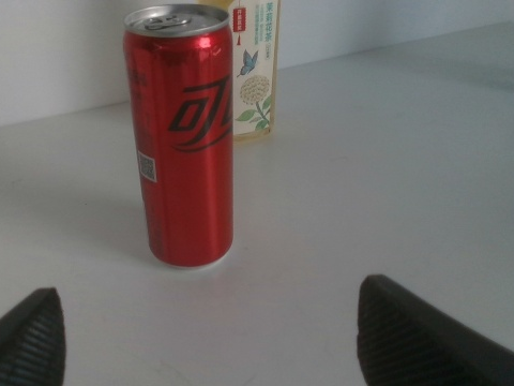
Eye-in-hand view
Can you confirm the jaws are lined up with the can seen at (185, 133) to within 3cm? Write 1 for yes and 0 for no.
1
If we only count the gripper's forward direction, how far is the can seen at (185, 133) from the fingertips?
14.3cm
